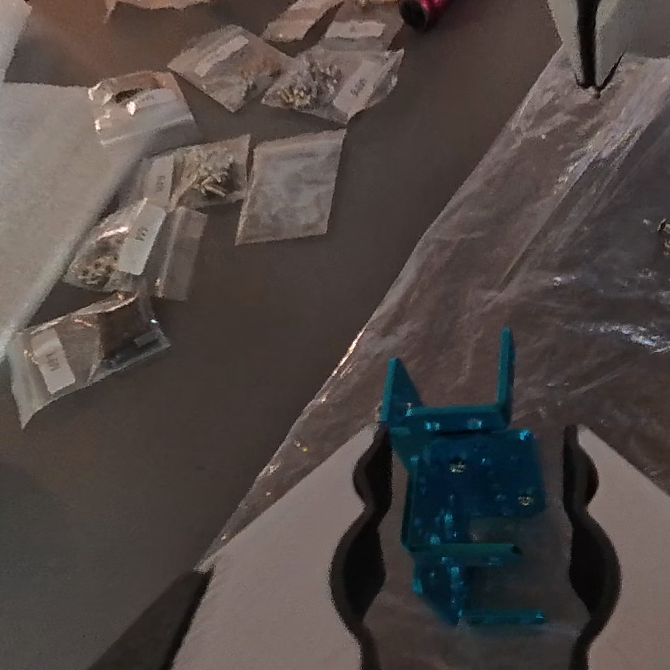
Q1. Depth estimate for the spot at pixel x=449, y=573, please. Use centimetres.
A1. I'd say 15.9 cm.

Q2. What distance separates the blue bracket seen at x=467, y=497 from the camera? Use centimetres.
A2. The depth is 16.6 cm.

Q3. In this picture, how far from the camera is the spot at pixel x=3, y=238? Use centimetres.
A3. About 33.6 cm from the camera.

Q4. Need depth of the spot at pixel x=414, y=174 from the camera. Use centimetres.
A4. Depth: 28.6 cm.

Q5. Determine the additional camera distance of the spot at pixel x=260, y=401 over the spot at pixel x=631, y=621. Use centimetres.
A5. 17.1 cm behind.

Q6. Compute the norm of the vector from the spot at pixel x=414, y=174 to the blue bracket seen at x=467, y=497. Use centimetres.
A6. About 15.9 cm apart.

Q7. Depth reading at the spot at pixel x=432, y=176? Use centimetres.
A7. 28.2 cm, roughly.

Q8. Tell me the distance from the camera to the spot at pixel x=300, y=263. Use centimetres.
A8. Roughly 27.6 cm from the viewpoint.

